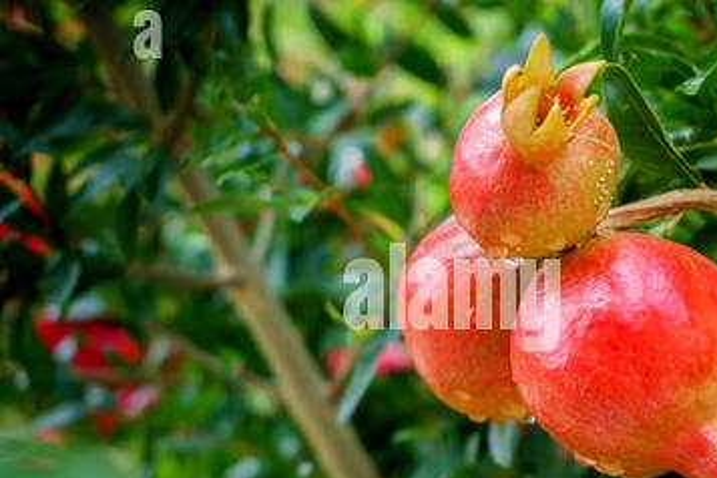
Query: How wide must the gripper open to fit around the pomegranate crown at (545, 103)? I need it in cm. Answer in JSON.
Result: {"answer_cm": 2.5}
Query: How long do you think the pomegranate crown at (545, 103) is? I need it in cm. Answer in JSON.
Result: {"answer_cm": 3.6}
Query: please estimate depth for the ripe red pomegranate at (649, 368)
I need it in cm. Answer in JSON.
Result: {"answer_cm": 34.9}
